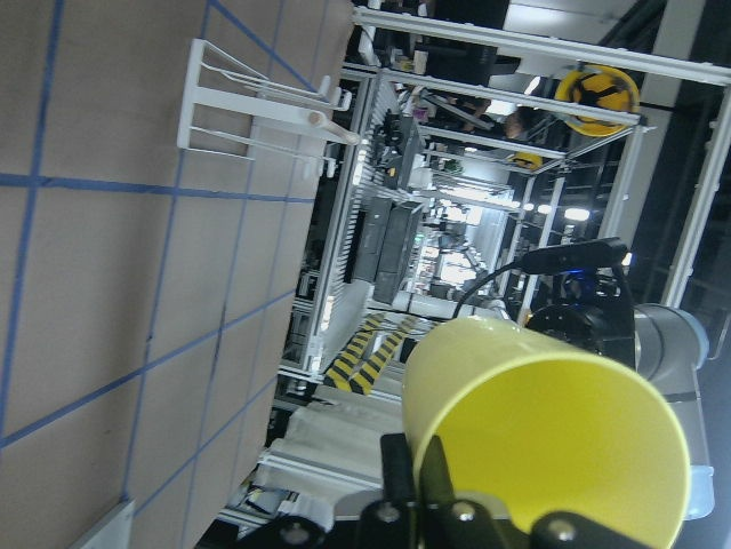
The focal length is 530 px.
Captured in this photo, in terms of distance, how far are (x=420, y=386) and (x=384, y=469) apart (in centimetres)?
5.2

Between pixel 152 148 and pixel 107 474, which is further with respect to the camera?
pixel 107 474

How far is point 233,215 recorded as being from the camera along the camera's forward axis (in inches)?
38.49

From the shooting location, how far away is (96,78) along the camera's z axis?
0.512 metres

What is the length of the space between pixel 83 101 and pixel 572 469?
1.707ft

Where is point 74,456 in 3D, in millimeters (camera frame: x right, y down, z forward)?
(-356, 220, 633)

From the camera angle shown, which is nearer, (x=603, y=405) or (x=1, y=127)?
(x=603, y=405)

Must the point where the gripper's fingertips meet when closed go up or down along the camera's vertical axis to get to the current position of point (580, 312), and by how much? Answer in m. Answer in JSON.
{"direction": "up", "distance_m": 0.030}

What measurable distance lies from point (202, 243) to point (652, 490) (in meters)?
0.796

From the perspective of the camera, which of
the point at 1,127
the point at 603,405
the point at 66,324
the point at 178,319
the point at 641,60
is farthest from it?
the point at 641,60

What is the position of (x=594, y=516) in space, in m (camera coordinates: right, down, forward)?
(0.080, 0.087, 0.189)

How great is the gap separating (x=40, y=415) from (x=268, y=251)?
2.468 feet

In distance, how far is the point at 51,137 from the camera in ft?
1.551

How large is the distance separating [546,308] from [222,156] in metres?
0.633

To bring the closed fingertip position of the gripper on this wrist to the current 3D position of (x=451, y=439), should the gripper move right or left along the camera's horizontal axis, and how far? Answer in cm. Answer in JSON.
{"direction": "right", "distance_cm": 2.2}

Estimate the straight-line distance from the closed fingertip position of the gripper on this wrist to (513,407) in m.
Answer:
0.078

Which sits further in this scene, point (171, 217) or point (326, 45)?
point (326, 45)

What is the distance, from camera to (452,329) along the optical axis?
0.703 feet

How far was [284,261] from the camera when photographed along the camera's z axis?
4.736 ft

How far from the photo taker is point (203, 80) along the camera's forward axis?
28.89 inches

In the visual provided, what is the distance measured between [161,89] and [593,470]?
0.625 meters

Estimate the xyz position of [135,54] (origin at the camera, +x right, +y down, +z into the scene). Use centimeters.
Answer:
(-25.2, -23.5, 56.5)

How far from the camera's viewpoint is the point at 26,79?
1.403 ft

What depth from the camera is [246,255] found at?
3.641 ft

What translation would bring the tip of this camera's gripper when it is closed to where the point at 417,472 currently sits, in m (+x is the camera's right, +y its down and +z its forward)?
(0.000, -0.009, -0.029)

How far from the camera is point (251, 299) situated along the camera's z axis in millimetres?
1224

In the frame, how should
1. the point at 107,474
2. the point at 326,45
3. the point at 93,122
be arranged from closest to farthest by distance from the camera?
the point at 93,122 < the point at 107,474 < the point at 326,45
